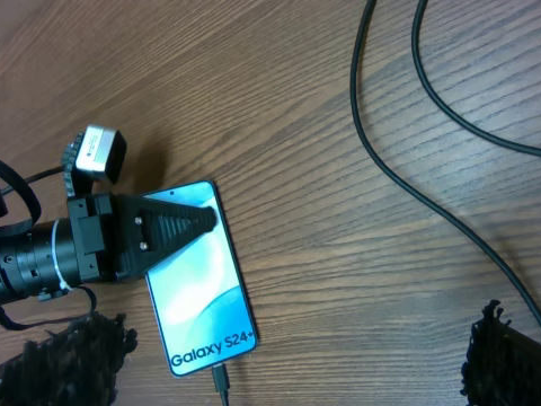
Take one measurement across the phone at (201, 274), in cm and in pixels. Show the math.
Actual size ≈ 7.7 cm
Opposite edges: (149, 289), (237, 265)
Size in pixels = √((237 − 149)² + (289 − 265)²) = 91 px
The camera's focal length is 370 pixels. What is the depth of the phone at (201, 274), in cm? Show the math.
Depth = focal length × actual size / size in pixels = 370 × 7.7 / 91 = 31.3 cm
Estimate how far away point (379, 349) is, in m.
0.281
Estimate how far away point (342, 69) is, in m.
0.290
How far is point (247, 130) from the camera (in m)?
0.329
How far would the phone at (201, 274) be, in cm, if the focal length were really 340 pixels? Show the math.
Depth = focal length × actual size / size in pixels = 340 × 7.7 / 91 = 28.8 cm
